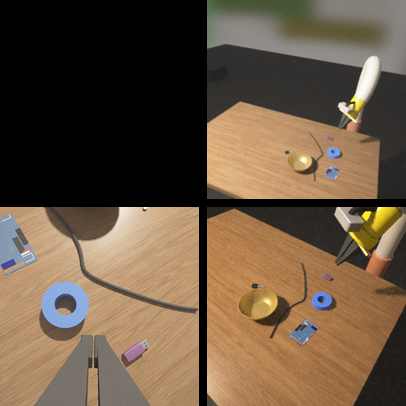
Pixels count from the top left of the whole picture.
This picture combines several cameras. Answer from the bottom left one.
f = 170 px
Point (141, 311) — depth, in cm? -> 28.9 cm.
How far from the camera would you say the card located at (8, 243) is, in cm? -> 26.4 cm.
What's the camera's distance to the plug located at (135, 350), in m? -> 0.269 m.
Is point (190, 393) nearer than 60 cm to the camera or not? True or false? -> True.
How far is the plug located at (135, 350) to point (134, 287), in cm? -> 10.4 cm.
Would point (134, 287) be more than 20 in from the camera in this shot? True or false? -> False.
